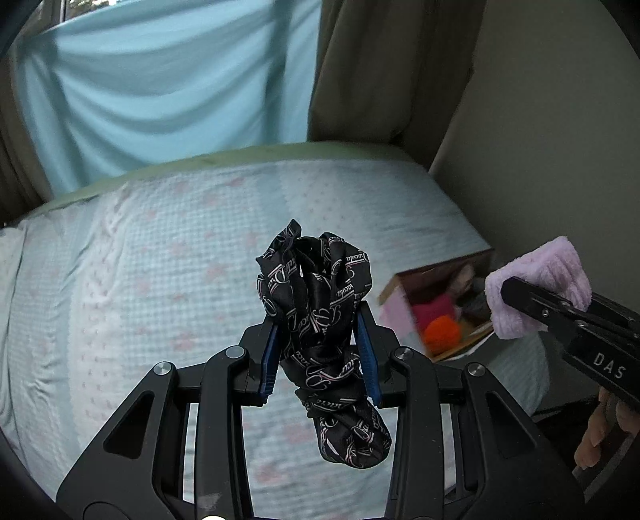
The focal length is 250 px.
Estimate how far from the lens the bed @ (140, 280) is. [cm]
I'd estimate 46.3 cm.
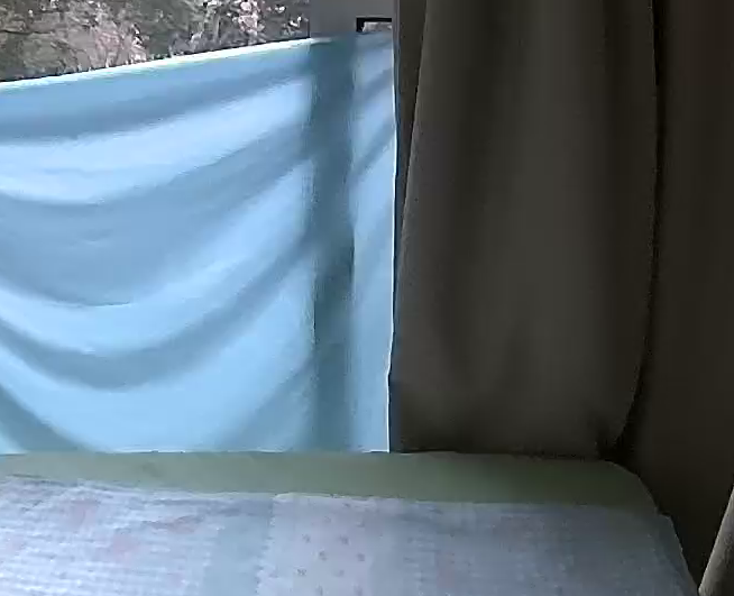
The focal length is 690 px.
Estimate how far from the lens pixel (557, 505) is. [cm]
I'd estimate 88.3 cm.
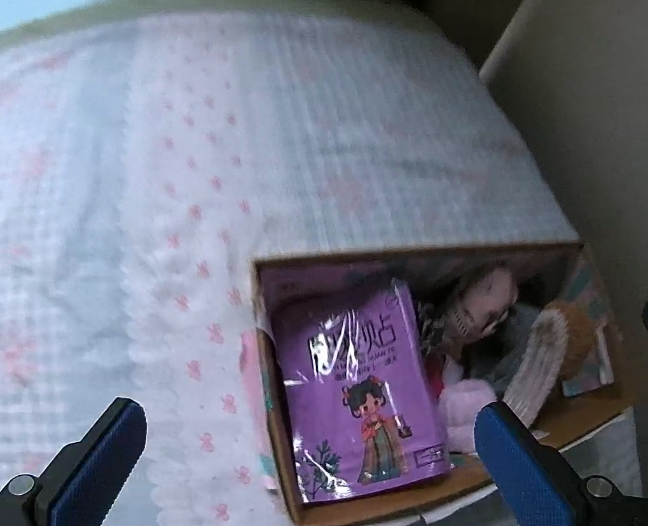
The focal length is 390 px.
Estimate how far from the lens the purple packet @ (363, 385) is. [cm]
I'd estimate 27.6 cm.
